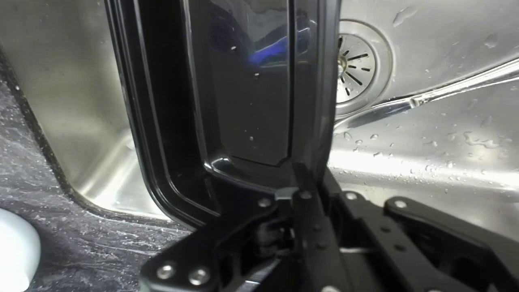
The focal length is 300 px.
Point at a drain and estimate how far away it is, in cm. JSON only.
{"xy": [355, 60], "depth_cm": 32.0}
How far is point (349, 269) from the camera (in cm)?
8.6
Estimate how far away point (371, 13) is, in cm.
28.9
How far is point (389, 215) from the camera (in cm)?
11.7
